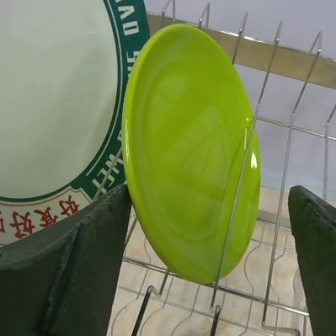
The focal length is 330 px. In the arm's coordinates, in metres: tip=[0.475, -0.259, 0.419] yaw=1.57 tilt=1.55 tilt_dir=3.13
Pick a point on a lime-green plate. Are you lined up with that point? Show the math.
Lime-green plate: at (191, 148)
Where the gripper would land if it went straight down: (199, 241)
Gap right in the image: about -0.008 m
Gap up in the image: about 0.047 m
Image right, in the arm's axes = (cos(yaw), sin(yaw)) = (cos(1.57), sin(1.57)) = (0.001, 1.000)
Image up, in the arm's axes = (-sin(yaw), cos(yaw)) = (-1.000, 0.001)
Move = gap right * image right + gap up * image up = -0.008 * (0.001, 1.000) + 0.047 * (-1.000, 0.001) = (-0.047, -0.008) m
Target = tip + move = (0.475, -0.259) + (-0.047, -0.008) = (0.428, -0.267) m
Length of the move = sqrt((-0.047)^2 + (-0.008)^2) = 0.048 m
Lined up (within 0.02 m)? 0.048 >= 0.02, so no
